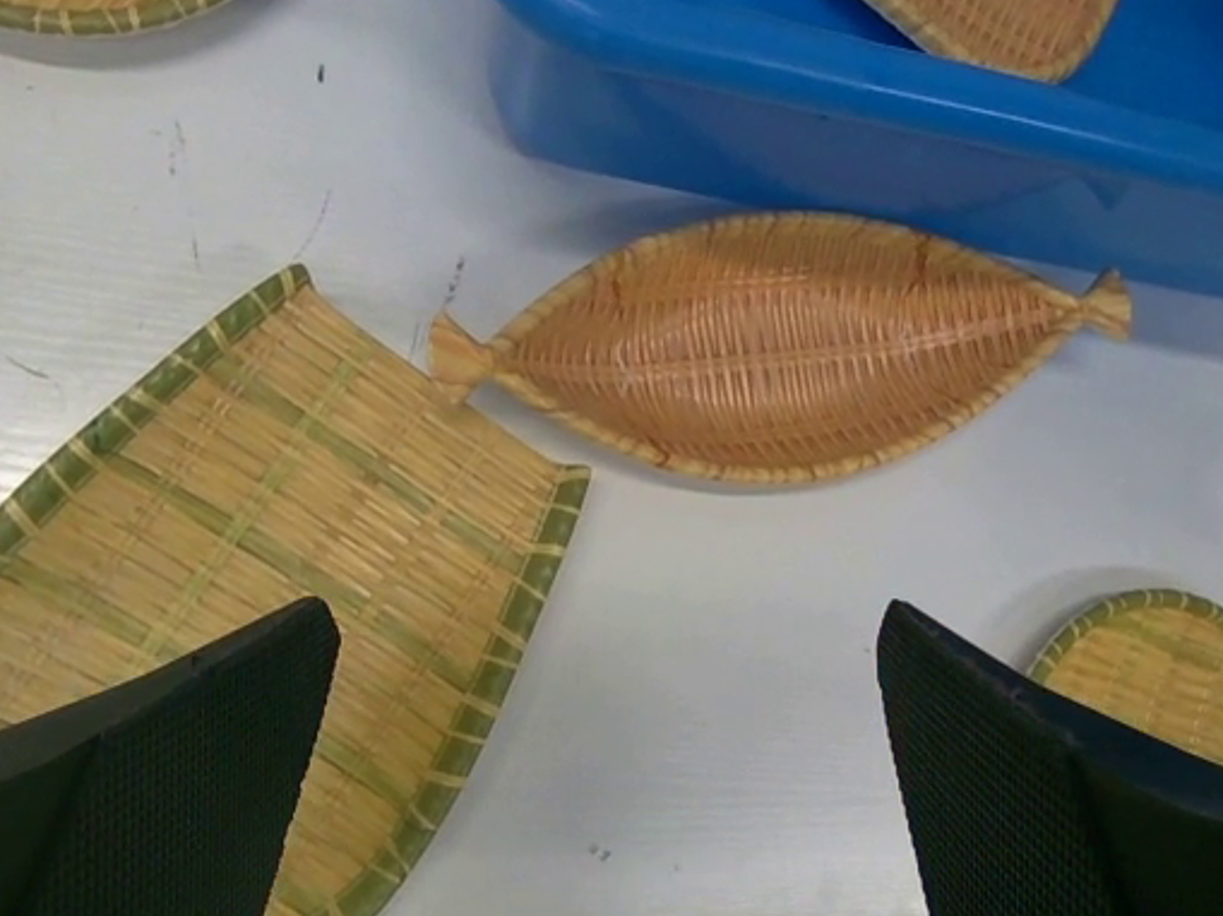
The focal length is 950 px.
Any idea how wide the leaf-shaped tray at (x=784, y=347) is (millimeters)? Around 106mm across.
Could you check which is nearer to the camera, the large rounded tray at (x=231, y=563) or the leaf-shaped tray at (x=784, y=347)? The large rounded tray is nearer.
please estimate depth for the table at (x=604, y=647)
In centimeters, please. I'd say 36.7cm.
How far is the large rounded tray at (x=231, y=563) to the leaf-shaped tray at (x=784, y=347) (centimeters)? That's roughly 22.8cm.
